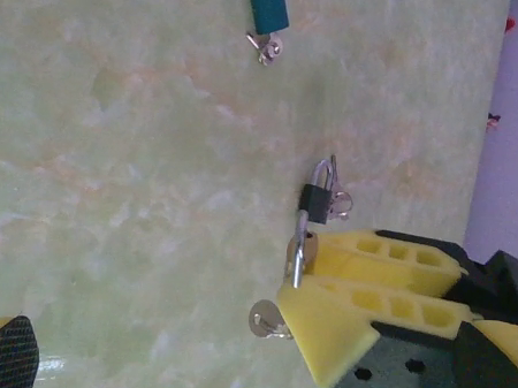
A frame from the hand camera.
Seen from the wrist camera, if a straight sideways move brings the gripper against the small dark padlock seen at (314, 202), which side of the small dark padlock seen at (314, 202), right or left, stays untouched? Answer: right
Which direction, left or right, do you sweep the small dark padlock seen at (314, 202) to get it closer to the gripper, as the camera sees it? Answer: left
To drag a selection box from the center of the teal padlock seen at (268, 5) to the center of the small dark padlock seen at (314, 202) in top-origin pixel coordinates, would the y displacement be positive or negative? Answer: positive
